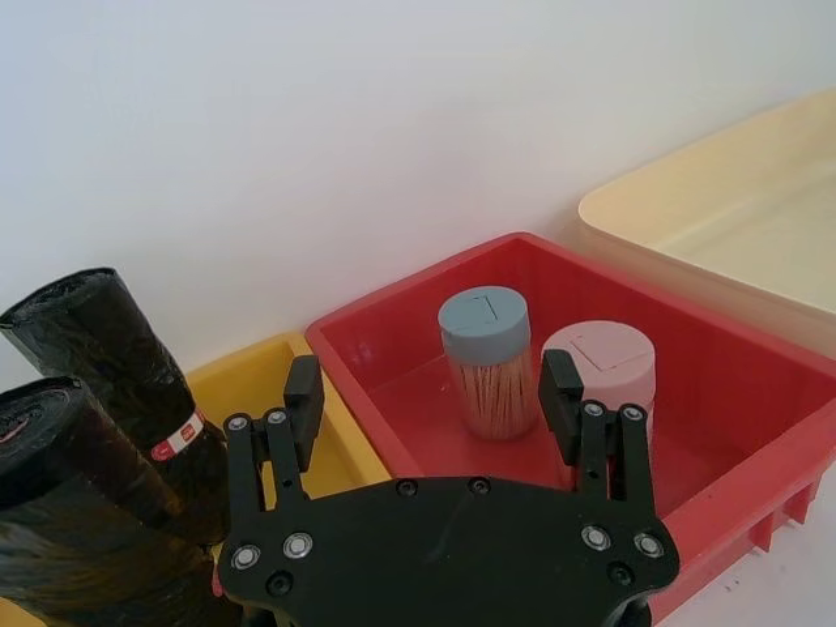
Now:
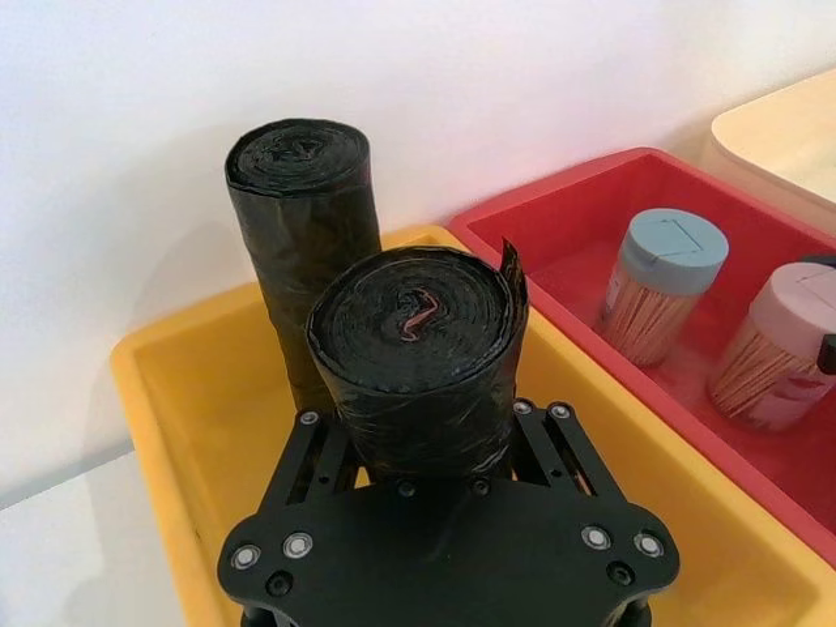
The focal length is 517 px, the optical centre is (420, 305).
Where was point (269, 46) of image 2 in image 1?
[101, 222]
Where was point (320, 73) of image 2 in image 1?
[151, 232]
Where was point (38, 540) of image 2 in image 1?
out of view
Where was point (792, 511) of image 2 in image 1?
hidden
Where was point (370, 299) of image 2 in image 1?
out of view
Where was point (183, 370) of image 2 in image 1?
hidden
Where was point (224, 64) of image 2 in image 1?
[66, 241]
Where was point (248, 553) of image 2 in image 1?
on the gripper
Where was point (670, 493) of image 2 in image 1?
hidden
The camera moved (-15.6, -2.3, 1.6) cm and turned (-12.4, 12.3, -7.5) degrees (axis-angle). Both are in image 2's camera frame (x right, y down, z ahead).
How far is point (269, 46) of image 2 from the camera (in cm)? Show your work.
In image 1: (101, 222)
Lens distortion: small
Corrected for the turn = (101, 222) rotated by (12.4, -12.3, 7.5) degrees = (-88, 10)
Parallax in x = -88 - 269 = -357 px
Pixels from centre = -88 - 420 = -508 px
Depth = (focal length * move right - pixels from centre * move ahead) / parallax = (517 * (-15.6) - (-508) * 1.6) / (-357) = (-8065.2 - (-812.8)) / (-357) = -7252.4 / (-357) = 20.3 cm
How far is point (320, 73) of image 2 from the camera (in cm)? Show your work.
In image 1: (151, 232)
Lens distortion: small
Corrected for the turn = (151, 232) rotated by (12.4, -12.3, 7.5) degrees = (-14, 38)
Parallax in x = -14 - 320 = -334 px
Pixels from centre = -14 - 420 = -434 px
Depth = (focal length * move right - pixels from centre * move ahead) / parallax = (517 * (-15.6) - (-434) * 1.6) / (-334) = (-8065.2 - (-694.4)) / (-334) = -7370.8 / (-334) = 22.1 cm
